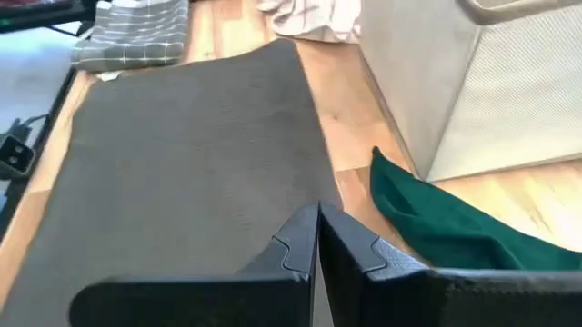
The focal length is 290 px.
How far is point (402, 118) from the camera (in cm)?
36.7
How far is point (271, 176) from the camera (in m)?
0.36
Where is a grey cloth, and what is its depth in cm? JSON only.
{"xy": [140, 33], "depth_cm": 55.4}
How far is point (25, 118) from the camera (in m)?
0.45
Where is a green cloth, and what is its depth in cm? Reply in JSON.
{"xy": [456, 235], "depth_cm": 26.4}
